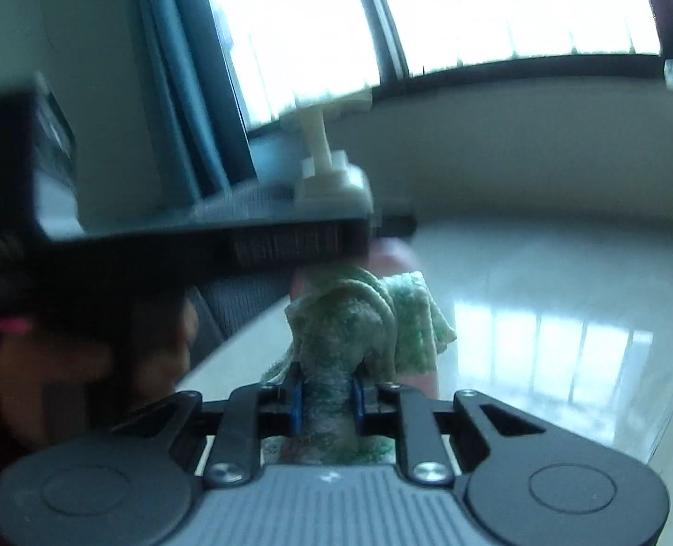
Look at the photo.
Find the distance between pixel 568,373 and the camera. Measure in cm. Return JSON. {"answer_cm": 27.3}
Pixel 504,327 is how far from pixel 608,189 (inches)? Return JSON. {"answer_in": 19.2}
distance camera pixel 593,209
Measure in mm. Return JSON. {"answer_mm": 607}
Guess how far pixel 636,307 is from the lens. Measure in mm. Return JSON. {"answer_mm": 318}
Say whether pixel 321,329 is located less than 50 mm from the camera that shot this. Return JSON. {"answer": false}
